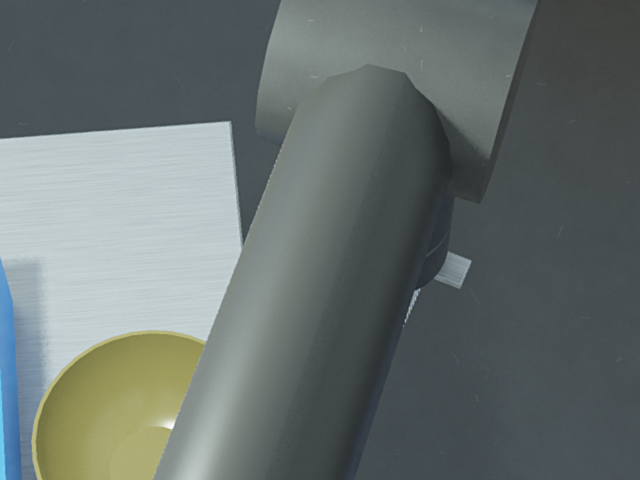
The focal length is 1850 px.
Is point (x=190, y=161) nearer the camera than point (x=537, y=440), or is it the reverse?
point (x=190, y=161)
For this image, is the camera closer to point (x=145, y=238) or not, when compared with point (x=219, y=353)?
no
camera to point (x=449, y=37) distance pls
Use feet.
2.6ft
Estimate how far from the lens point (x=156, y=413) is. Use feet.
4.8ft
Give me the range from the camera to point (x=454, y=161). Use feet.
2.7ft
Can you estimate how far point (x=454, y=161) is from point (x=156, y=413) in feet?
2.3ft
